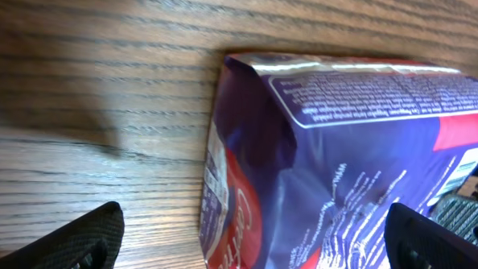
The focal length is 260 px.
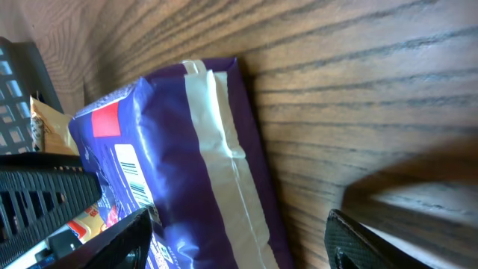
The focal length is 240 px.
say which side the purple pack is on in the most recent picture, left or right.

left

